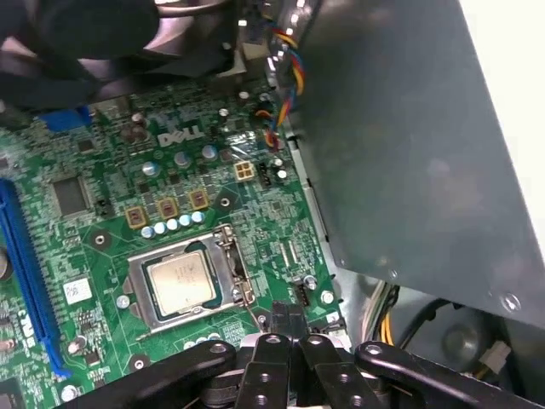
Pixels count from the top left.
the spot at (x=368, y=70) distance to camera (mm): 124
depth of the spot at (x=453, y=261) (mm): 110
nearest to cam (the spot at (x=490, y=76)|the spot at (x=249, y=301)): spot at (x=490, y=76)
spatial distance the spot at (x=453, y=261) to the spot at (x=118, y=32) (mm): 133
distance camera to the spot at (x=472, y=303) (mm): 108
the spot at (x=453, y=301) z-depth (mm): 117
